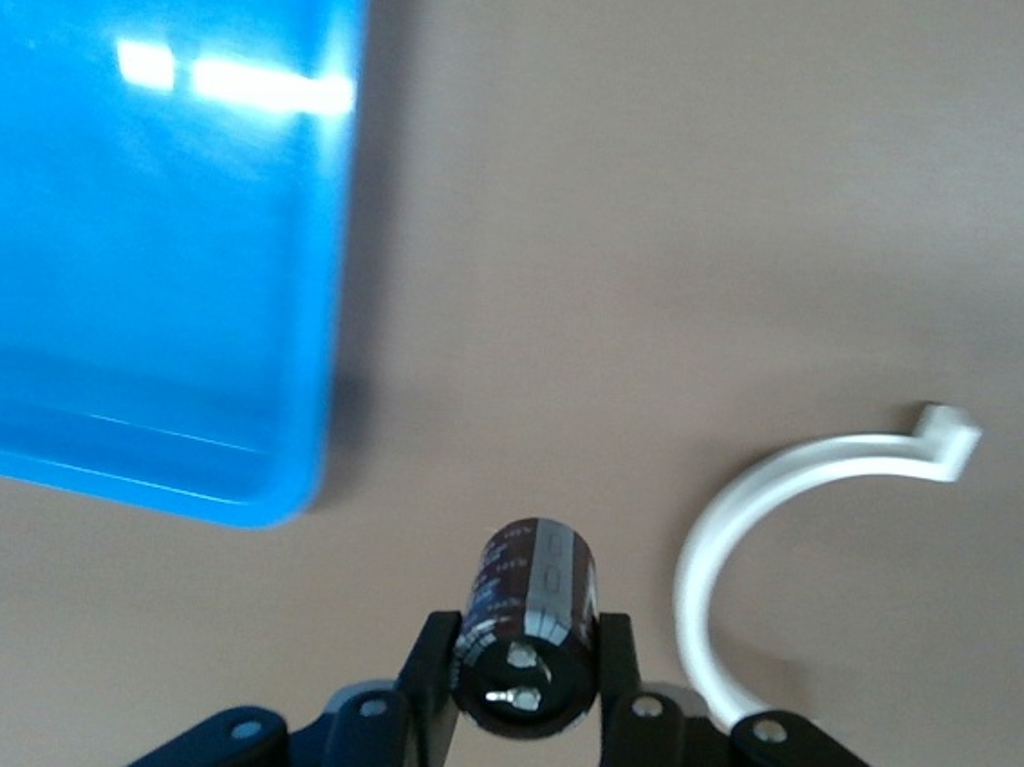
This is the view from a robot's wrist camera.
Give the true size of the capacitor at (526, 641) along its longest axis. About 4.8 cm.
